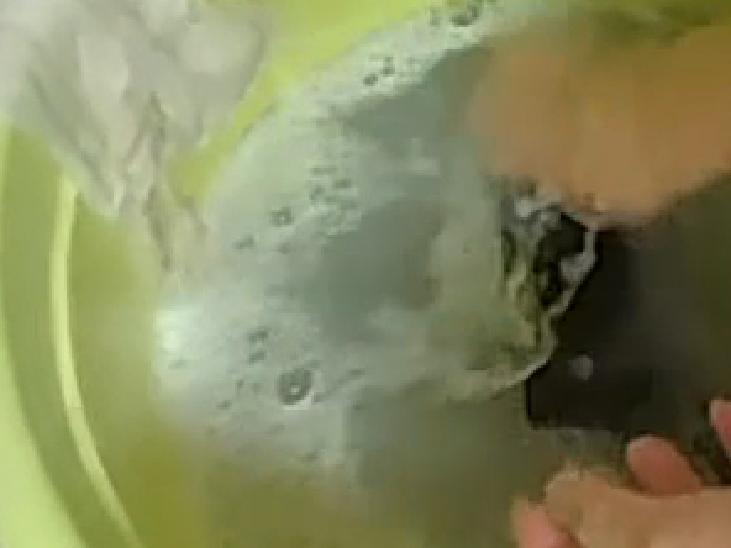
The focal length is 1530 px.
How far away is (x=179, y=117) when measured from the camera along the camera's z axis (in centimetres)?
51.3

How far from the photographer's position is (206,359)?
1.962ft

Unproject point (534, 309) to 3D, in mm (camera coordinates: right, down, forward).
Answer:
(62, 13, 557)

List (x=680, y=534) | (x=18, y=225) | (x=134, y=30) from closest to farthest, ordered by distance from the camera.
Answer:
(x=680, y=534), (x=18, y=225), (x=134, y=30)

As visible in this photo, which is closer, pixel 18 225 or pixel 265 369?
pixel 18 225

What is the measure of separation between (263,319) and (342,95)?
3.80 inches

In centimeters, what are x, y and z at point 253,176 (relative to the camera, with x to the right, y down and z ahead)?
(-4.5, -3.9, 61.0)

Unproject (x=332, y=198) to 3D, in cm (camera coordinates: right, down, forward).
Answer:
(-1.3, -3.0, 60.9)

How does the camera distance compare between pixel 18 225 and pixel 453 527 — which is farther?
pixel 453 527

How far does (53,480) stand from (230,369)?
0.678 ft

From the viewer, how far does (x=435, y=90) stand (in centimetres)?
61.3

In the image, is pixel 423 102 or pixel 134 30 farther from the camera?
pixel 423 102

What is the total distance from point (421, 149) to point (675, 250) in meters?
0.11

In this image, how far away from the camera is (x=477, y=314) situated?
0.57 m

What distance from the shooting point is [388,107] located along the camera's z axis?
2.014 feet

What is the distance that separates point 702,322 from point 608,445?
2.53 inches

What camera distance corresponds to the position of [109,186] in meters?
0.49

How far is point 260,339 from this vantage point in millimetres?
600

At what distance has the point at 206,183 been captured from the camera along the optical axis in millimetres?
609

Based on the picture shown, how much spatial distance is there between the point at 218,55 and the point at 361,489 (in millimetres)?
188

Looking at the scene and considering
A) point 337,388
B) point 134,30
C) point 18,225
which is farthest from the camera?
point 337,388

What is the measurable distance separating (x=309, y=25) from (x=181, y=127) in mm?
121

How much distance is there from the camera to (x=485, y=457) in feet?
1.96
